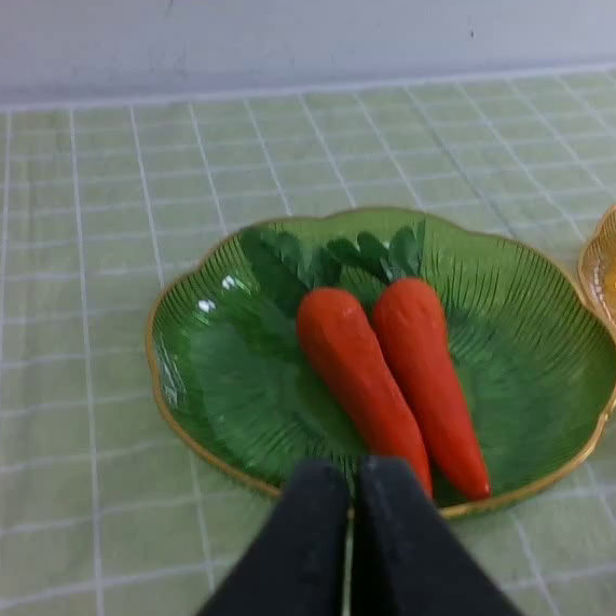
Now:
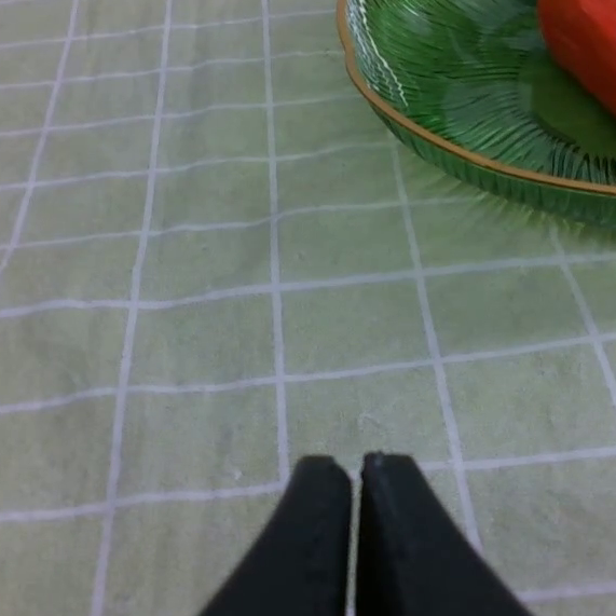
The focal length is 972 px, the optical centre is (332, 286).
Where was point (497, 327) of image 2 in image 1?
hidden
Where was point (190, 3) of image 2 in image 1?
[19, 296]
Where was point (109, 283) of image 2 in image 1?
out of view
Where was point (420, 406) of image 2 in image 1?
out of view
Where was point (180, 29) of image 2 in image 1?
[12, 324]
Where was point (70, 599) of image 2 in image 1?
out of view
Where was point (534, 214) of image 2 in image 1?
hidden
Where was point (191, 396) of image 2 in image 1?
out of view
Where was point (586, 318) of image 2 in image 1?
hidden
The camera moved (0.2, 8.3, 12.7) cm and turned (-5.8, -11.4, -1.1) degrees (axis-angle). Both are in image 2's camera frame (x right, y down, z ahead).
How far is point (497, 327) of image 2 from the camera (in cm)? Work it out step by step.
In image 1: hidden, so can't triangulate
Depth ≈ 30.1 cm
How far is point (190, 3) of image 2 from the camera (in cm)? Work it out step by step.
In image 1: (19, 296)
Lens distortion: small
Corrected for the turn = (19, 296) rotated by (5.8, 11.4, 1.1) degrees = (222, 195)
Parallax in y = 195 - 3 = 192 px
Pixels from centre = 195 - 286 = -91 px
Depth = (focal length × move down - pixels from centre × move ahead) / parallax = (972 × 8.3 - (-91) × 12.7) / 192 = (8067.6 - (-1155.7)) / 192 = 9223.3 / 192 = 48.0 cm
